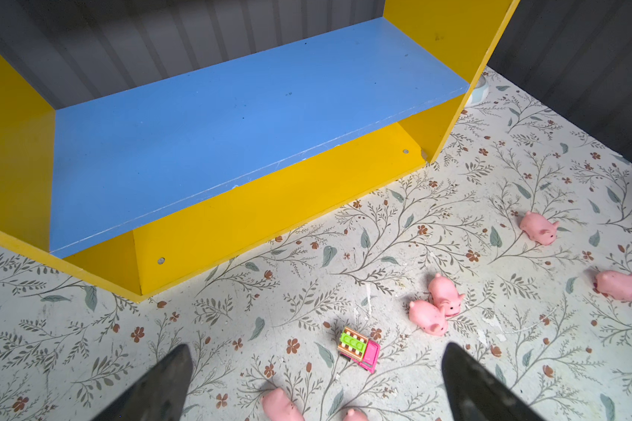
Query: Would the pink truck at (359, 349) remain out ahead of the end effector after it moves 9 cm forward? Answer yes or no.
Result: yes
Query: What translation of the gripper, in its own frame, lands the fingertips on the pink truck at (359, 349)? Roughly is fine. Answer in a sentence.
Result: Move 5 cm to the right, 16 cm down and 12 cm forward.
